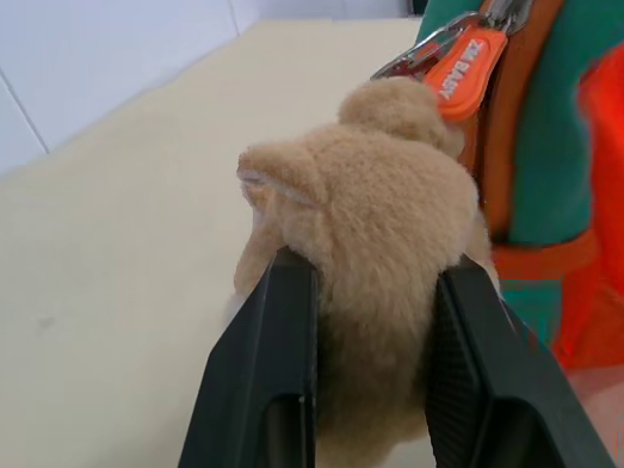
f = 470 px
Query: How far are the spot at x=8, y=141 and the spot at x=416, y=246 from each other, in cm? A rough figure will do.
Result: 50 cm
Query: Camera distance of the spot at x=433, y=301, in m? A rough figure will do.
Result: 0.07 m
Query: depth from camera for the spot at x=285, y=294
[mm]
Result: 67 mm
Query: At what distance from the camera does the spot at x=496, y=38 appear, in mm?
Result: 104 mm
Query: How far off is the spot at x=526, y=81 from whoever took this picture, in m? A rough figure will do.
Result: 0.11 m
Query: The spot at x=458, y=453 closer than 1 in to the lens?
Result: no
